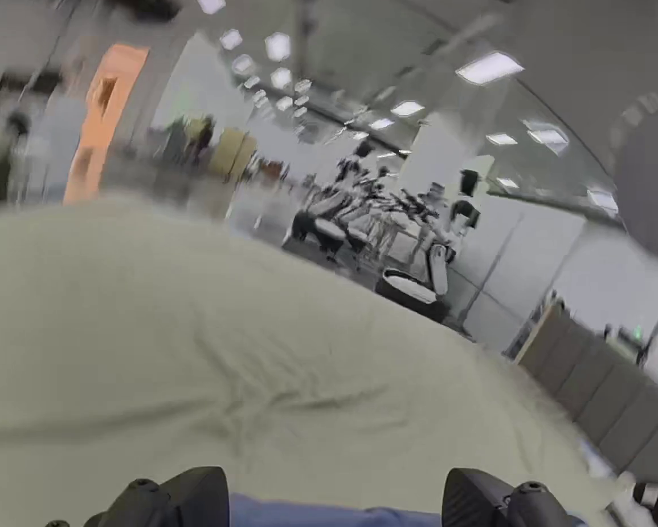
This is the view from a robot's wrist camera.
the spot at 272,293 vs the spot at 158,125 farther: The spot at 158,125.
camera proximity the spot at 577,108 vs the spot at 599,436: The spot at 599,436.
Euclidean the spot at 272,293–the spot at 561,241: 3.2 m.
